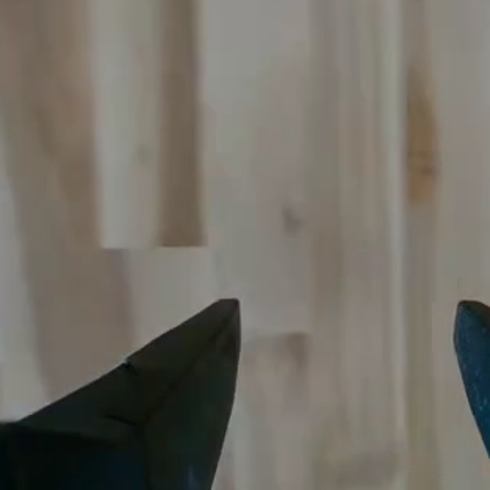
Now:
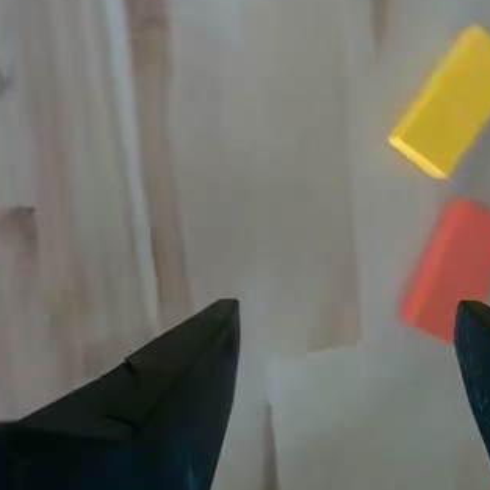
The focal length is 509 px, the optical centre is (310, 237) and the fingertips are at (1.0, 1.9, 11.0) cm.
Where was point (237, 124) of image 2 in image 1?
out of view
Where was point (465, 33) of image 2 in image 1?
out of view
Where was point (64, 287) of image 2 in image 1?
[327, 406]
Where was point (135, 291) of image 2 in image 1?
[387, 414]
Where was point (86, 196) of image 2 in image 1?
[354, 325]
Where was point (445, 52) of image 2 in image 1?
out of view
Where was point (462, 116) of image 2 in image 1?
out of view
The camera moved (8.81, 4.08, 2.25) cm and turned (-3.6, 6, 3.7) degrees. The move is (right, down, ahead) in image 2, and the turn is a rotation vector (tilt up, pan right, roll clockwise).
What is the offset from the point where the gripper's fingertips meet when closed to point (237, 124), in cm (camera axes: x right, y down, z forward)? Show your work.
Same point in image 1: out of view, so can't triangulate
Depth ≈ 21.2 cm
Right of the camera = (x - centre x) · depth / focal length = (237 - 310) · 21.2 / 509 = -3.0 cm
Down from the camera = (y - centre y) · depth / focal length = (124 - 237) · 21.2 / 509 = -4.7 cm
Offset = (right, down, depth) - fingertips = (-3.0, -4.7, 21.2) - (1.0, 1.9, 11.0) = (-4.0, -6.6, 10.2) cm
Would closing now pinch that exact spot? no
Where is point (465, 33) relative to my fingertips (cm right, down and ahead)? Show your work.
Same point in image 1: out of view, so can't triangulate
Depth ≈ 21.8 cm
Right of the camera = (x - centre x) · depth / focal length = (465 - 310) · 21.8 / 509 = 6.6 cm
Down from the camera = (y - centre y) · depth / focal length = (33 - 237) · 21.8 / 509 = -8.7 cm
Offset = (right, down, depth) - fingertips = (6.6, -8.7, 21.8) - (1.0, 1.9, 11.0) = (5.6, -10.6, 10.8) cm
Would closing now pinch that exact spot? no
